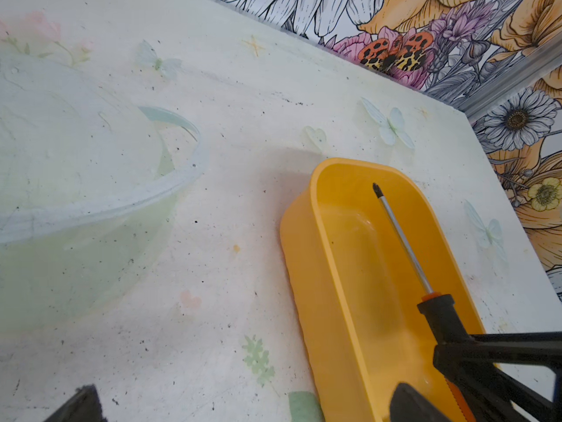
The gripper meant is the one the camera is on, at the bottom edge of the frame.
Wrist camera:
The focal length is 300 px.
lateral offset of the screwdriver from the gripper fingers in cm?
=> 14.1 centimeters to the right
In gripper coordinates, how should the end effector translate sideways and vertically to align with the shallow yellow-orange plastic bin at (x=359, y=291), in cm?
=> 10.7 centimeters to the right, 8.8 centimeters down
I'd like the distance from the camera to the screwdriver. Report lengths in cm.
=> ~22.0 centimeters
